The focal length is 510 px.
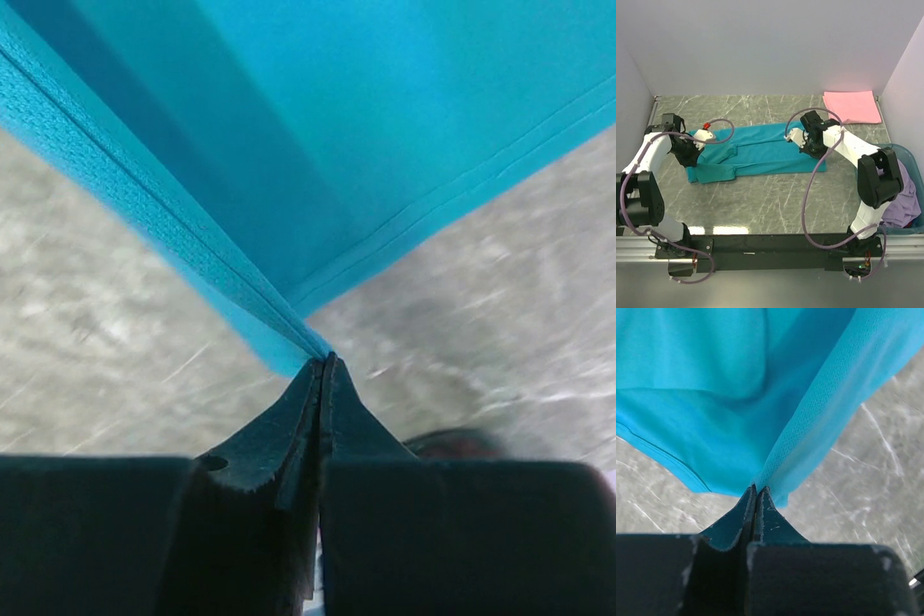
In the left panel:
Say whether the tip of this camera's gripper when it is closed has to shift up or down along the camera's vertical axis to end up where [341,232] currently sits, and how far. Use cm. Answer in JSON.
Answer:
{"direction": "up", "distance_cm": 4.6}

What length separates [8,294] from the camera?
0.184 meters

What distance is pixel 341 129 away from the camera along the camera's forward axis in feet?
0.529

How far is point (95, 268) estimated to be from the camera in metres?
0.183

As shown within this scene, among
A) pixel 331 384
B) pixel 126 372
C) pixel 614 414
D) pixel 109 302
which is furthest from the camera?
pixel 614 414

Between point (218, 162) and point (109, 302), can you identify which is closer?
point (218, 162)

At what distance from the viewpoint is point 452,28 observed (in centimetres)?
14.5

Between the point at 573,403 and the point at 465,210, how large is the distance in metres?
0.189

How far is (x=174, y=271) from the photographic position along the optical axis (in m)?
0.189

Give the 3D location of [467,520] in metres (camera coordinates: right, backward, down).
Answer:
(0.010, -0.031, 0.013)

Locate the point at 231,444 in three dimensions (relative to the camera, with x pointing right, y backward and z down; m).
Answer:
(-0.013, -0.086, 0.023)

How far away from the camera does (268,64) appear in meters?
0.145

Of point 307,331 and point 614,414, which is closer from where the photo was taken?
point 307,331

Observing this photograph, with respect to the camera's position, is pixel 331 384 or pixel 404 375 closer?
pixel 331 384

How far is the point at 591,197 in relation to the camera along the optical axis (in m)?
0.199

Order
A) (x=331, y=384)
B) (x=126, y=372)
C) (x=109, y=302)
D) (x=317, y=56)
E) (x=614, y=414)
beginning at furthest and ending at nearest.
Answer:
1. (x=614, y=414)
2. (x=126, y=372)
3. (x=109, y=302)
4. (x=317, y=56)
5. (x=331, y=384)

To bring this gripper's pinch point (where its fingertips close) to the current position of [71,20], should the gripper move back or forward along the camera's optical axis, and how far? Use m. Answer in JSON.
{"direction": "back", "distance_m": 0.020}

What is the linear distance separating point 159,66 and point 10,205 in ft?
0.215

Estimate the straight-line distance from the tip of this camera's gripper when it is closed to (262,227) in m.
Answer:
0.060

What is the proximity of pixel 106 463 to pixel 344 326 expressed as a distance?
19.2 cm

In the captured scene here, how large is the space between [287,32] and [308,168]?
42mm

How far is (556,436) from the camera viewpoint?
1.102ft

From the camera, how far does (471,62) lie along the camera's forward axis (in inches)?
6.00

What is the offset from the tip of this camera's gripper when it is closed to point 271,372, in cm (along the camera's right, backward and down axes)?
(-2.2, -8.9, 1.3)

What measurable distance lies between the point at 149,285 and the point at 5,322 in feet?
0.178

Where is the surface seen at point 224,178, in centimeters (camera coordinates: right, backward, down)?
(-2.7, -16.6, -4.2)

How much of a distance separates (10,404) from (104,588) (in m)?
0.225
